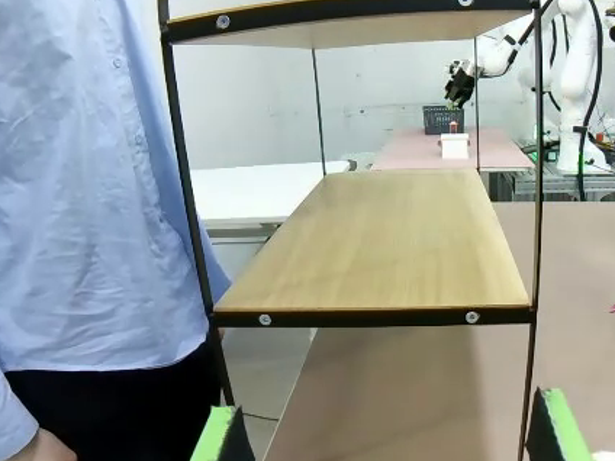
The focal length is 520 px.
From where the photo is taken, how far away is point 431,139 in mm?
2313

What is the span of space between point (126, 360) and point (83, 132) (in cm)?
23.1

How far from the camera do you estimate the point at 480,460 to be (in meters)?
0.371

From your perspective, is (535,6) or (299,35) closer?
(535,6)

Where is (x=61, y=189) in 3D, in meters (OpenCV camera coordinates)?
(-0.229, -0.041, 0.452)

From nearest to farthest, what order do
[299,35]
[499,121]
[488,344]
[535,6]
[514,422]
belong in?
[535,6] < [299,35] < [514,422] < [488,344] < [499,121]

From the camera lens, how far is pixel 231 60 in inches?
112.90

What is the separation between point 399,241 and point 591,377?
0.250 metres

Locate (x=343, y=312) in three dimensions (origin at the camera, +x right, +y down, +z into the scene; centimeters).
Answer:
(2.1, 4.9, 31.1)

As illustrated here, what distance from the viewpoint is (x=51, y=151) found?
1.449 feet

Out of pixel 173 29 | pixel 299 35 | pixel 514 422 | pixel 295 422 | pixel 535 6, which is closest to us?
pixel 535 6

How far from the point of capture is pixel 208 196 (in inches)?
53.37

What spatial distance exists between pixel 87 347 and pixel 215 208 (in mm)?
752

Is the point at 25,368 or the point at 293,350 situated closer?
the point at 25,368

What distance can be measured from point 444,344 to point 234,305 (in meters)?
0.304

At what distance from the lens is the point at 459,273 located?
13.27 inches

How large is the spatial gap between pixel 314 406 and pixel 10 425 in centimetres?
27.9

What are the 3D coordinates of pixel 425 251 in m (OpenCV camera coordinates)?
(0.088, 0.015, 0.381)

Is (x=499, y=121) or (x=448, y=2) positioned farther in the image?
(x=499, y=121)

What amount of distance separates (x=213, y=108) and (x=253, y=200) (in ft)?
5.182

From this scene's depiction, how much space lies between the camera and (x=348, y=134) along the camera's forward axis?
3514 mm

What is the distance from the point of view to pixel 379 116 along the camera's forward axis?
135.40 inches

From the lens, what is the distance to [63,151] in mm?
449
